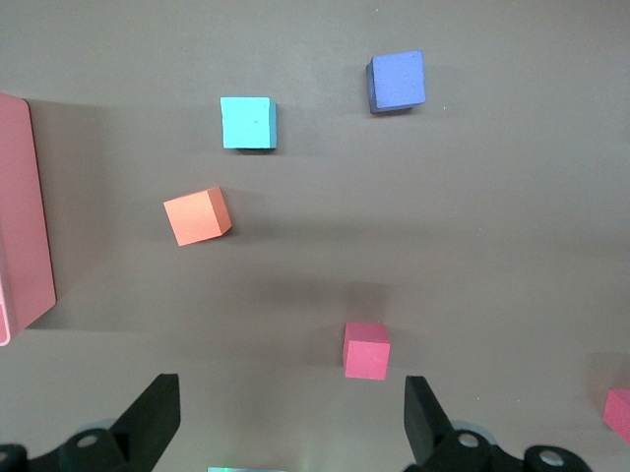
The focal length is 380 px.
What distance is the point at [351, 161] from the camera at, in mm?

529

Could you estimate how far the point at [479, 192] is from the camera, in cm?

54.0

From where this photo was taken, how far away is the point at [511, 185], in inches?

21.2

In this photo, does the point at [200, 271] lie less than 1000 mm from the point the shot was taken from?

Yes.

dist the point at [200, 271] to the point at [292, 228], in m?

0.154

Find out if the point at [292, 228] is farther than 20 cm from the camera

Yes.

